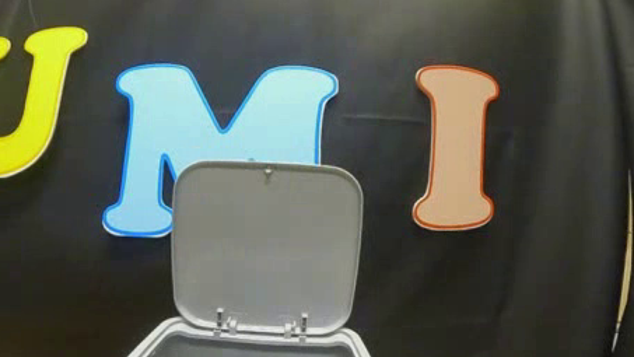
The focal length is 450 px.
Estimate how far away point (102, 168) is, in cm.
65.3
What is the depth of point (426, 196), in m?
0.675
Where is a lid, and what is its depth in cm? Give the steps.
Position in the image: (268, 216)
Endpoints: (171, 242), (358, 252)
Size in the image = sqrt((358 - 171)^2 + (252 - 242)^2) = 187 px
Actual size: about 18.9 cm
Depth = focal length * actual size / size in the image = 450 * 18.9 / 187 = 45.5 cm
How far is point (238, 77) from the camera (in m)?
0.656
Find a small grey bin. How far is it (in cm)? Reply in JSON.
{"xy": [255, 356], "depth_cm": 44.5}
